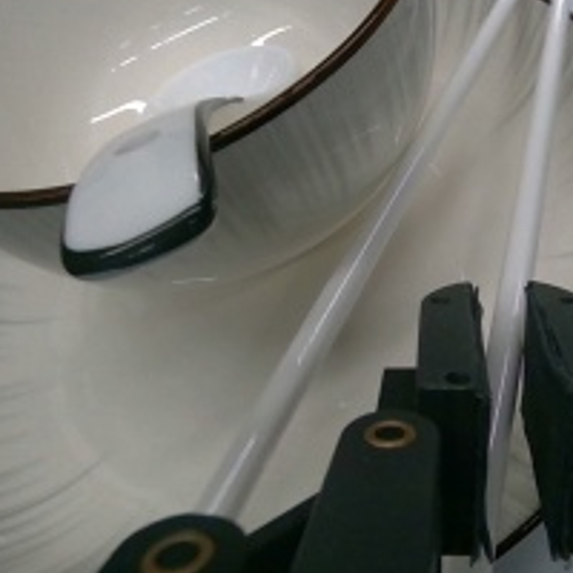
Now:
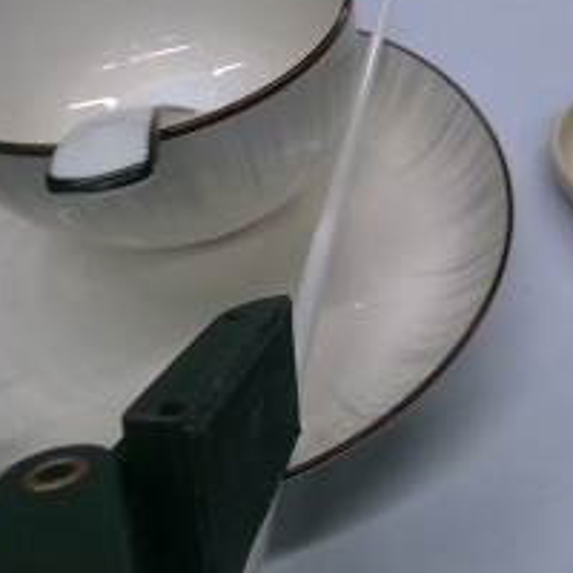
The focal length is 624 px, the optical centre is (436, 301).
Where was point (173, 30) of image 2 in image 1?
[194, 0]
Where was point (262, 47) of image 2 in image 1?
[305, 0]
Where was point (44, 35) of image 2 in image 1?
[44, 37]
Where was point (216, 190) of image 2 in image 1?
[293, 201]
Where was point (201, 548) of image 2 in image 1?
on the gripper
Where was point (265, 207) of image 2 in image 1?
[353, 208]
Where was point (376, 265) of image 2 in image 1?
[495, 252]
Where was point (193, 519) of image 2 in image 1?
on the gripper
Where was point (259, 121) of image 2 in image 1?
[337, 97]
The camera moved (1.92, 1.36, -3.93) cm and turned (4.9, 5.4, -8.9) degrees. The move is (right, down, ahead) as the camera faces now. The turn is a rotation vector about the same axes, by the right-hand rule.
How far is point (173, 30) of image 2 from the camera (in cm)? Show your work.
Match in image 1: (194, 0)
Lens distortion: small
Without the rotation = (194, 0) rotated by (-4.9, -5.4, 8.9) degrees = (181, 16)
Disparity in y = 16 − 30 = -14 px
Pixels from centre = 16 − 301 = -285 px
Depth = (focal length × move down − pixels from centre × move ahead) / disparity = (624 × 1.36 − (-285) × (-3.93)) / (-14) = (848.64 − 1120.05) / (-14) = -271.41 / (-14) = 19.4 cm
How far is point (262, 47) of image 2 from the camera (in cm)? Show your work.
Match in image 1: (305, 0)
Lens distortion: small
Without the rotation = (305, 0) rotated by (-4.9, -5.4, 8.9) degrees = (292, 37)
Disparity in x = 292 − 262 = 30 px
Pixels from centre = 292 − 436 = -144 px
Depth = (focal length × move right − pixels from centre × move ahead) / disparity = (624 × 1.92 − (-144) × (-3.93)) / 30 = (1198.08 − 565.92) / 30 = 632.16 / 30 = 21.1 cm
